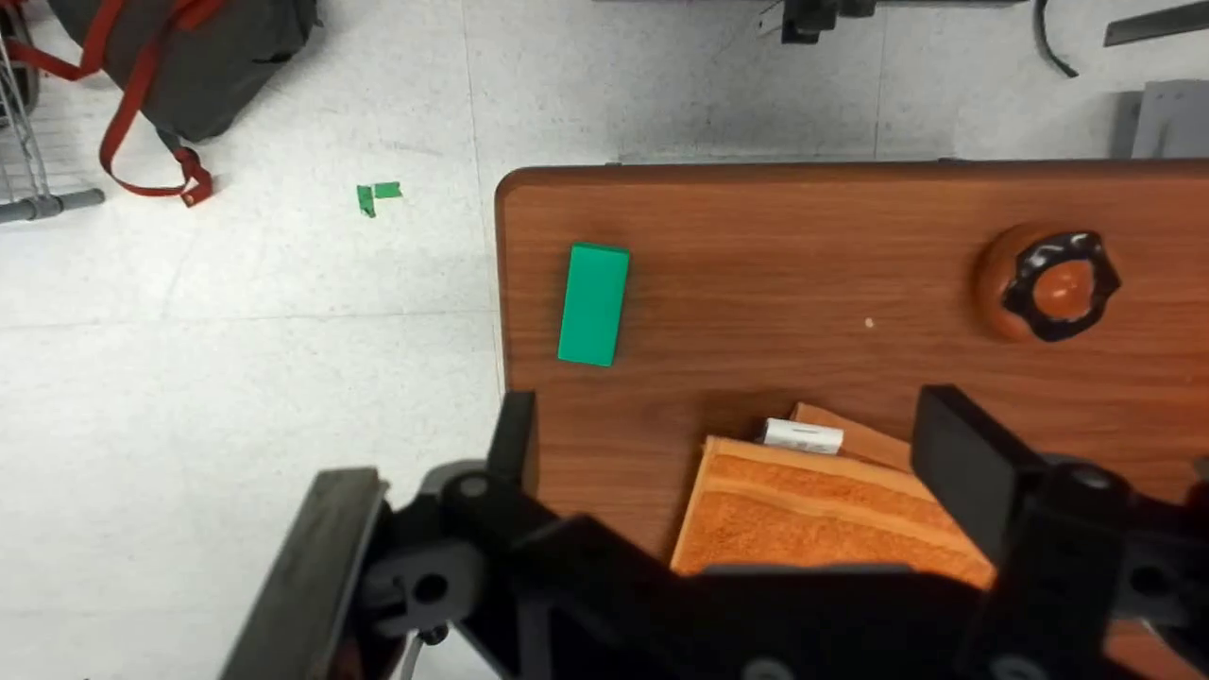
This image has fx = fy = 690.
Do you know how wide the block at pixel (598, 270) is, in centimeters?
For the block at pixel (598, 270), the width is 2.8cm.
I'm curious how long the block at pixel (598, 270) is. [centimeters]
The actual length of the block at pixel (598, 270) is close to 6.0cm.
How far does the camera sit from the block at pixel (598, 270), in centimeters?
The distance from the camera to the block at pixel (598, 270) comes out to 33.7cm.
